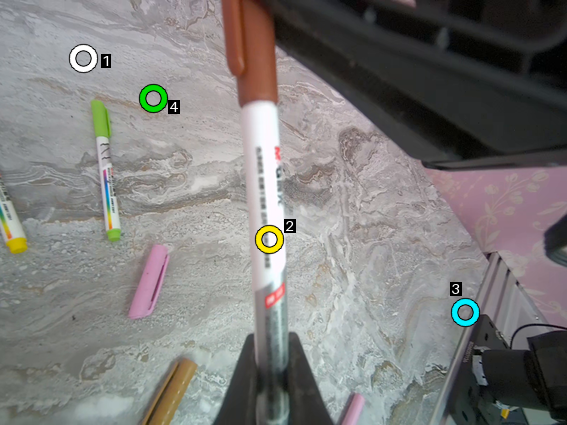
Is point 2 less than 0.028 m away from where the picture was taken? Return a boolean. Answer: False
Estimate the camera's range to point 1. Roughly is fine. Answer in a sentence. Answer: Point 1 has a depth from the camera of 0.26 m.
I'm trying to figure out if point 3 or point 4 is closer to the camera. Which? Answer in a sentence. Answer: Of point 3 and point 4, nearest the camera position is point 4.
